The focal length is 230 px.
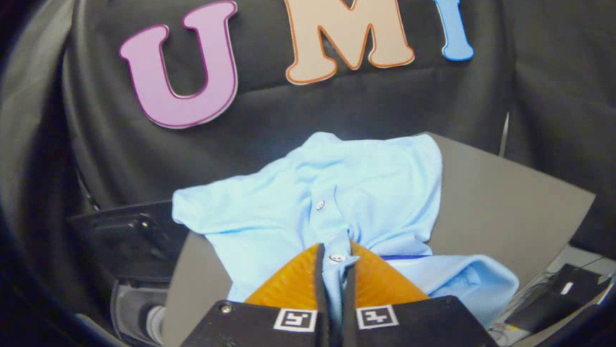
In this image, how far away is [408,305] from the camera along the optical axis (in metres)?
0.066

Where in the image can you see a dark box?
[560,296]

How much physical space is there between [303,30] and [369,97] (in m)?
0.225

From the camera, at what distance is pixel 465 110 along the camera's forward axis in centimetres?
56.3

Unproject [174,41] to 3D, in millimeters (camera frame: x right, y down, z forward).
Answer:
(-290, -294, 343)

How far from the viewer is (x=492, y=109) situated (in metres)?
0.594

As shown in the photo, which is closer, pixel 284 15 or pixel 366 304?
pixel 366 304

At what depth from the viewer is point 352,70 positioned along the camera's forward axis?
0.444 meters

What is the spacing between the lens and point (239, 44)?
375 millimetres

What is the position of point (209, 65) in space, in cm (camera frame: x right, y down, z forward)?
(-20.2, -23.6, 38.4)

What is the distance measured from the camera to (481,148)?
666 millimetres

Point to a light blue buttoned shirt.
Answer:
(332, 200)

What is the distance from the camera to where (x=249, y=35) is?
14.53 inches

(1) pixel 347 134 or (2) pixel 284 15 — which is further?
(1) pixel 347 134

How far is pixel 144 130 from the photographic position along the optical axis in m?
0.425

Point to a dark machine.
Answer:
[123, 236]

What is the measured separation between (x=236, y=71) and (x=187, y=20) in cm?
18.0

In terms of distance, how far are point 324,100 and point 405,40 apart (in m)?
0.266

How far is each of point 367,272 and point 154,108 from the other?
1.692 feet
